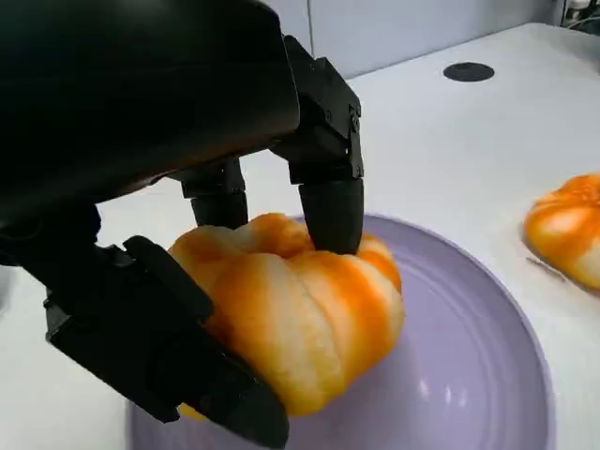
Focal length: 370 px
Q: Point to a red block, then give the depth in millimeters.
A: I can't see the red block here.
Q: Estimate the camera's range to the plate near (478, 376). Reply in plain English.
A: Close to 182 millimeters.
